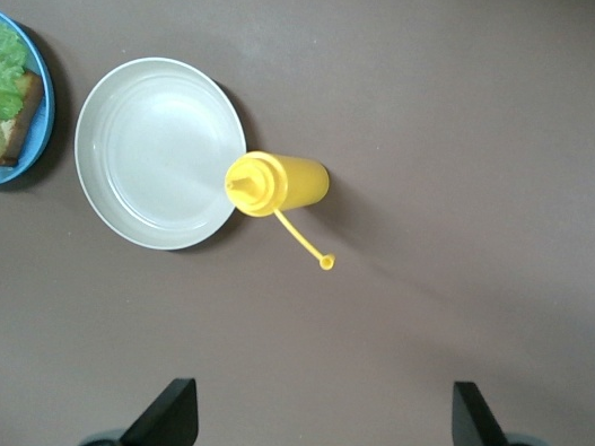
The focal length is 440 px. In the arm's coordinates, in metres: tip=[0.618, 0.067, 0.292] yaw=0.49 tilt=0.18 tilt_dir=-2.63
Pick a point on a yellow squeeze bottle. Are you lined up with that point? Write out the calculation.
Yellow squeeze bottle: pixel (265, 184)
Going straight down, the gripper lands at: (394, 256)
Offset right in the image: about -0.078 m
Offset up in the image: about 0.077 m
Image right, in the arm's axes = (cos(yaw), sin(yaw)) = (cos(0.49), sin(0.49)) = (0.882, 0.471)
Image up, in the arm's axes = (-sin(yaw), cos(yaw)) = (-0.471, 0.882)
Move = offset right * image right + offset up * image up = -0.078 * (0.882, 0.471) + 0.077 * (-0.471, 0.882) = (-0.105, 0.031) m
New position = tip + move = (0.618, 0.067) + (-0.105, 0.031) = (0.513, 0.098) m
Length of the move = sqrt((-0.105)^2 + 0.031^2) = 0.109 m
Lined up (within 0.02 m)? 0.109 >= 0.02, so no
